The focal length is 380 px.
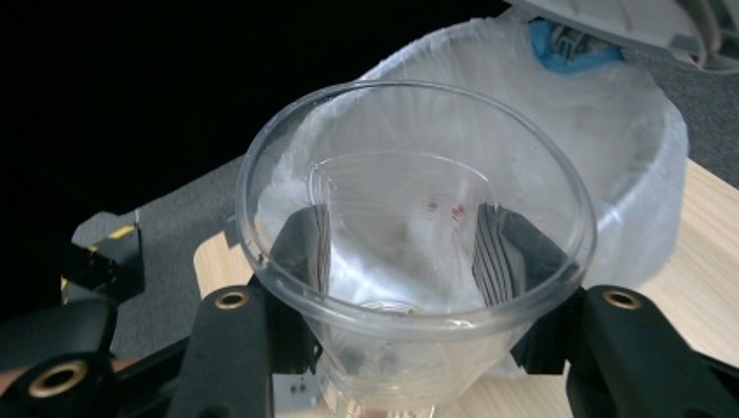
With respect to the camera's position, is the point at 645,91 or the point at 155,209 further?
the point at 155,209

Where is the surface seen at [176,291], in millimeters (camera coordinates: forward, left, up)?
(1297, 660, -286)

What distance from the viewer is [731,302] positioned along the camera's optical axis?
0.350 metres

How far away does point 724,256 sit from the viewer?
37.2cm

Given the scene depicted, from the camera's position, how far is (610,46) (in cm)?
22.2

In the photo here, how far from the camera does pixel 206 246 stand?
546mm

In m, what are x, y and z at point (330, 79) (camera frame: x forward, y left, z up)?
(1.129, 0.115, 0.386)

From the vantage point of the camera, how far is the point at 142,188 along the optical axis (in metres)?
1.238

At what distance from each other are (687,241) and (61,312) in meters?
0.721

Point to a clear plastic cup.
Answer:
(410, 295)

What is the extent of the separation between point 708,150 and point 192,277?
173.5cm

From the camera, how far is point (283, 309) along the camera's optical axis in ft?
0.245

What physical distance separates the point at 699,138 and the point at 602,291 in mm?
1542

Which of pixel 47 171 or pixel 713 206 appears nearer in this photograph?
pixel 713 206

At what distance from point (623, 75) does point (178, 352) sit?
0.254 m

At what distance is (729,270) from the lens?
0.364m

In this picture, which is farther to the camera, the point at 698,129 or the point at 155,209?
the point at 155,209

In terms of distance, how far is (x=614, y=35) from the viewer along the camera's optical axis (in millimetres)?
208
